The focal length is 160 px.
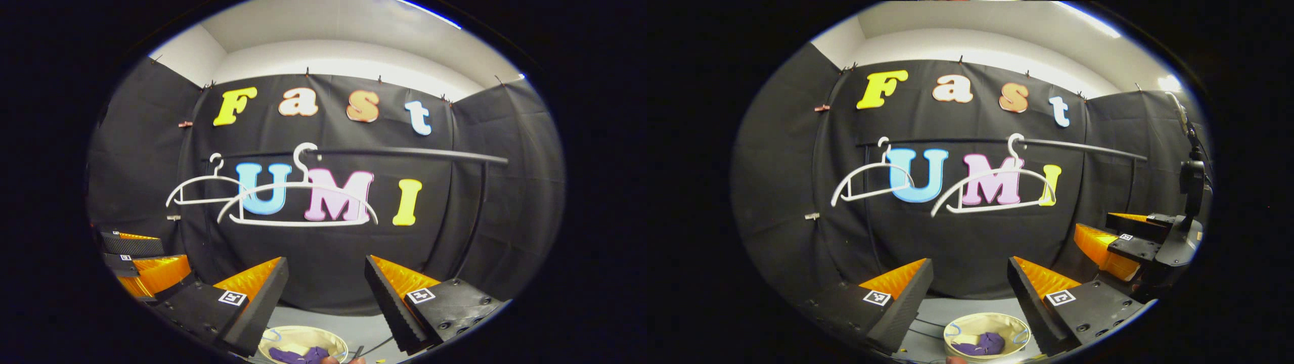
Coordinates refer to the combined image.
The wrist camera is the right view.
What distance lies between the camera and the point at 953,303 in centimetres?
96.9

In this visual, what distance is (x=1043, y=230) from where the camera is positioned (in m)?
1.00

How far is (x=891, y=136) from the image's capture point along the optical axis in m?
0.77

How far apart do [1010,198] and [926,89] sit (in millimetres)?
884

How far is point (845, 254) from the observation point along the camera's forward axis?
30.02 inches

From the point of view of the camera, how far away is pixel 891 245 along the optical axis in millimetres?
832

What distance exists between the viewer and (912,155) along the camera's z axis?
80.3cm

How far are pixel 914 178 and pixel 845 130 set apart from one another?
1.841 ft

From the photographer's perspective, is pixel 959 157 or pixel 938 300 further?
pixel 938 300

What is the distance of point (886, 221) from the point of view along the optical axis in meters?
0.81

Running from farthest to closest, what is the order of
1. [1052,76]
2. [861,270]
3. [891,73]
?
[1052,76]
[861,270]
[891,73]

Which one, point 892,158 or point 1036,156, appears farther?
point 1036,156

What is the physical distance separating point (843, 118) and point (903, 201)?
704 millimetres

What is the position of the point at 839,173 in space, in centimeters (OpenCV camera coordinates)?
(-77.8, -8.2, 72.5)

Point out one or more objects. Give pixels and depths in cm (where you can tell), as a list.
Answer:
- round cream laundry hamper (986, 324)
- stand (1192, 182)
- black rail (1082, 146): 29.7 cm

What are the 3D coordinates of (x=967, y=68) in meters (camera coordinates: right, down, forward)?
(-0.024, -0.860, 0.793)

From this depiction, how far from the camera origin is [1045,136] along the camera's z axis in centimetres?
92.0

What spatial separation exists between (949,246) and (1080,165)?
108.6cm
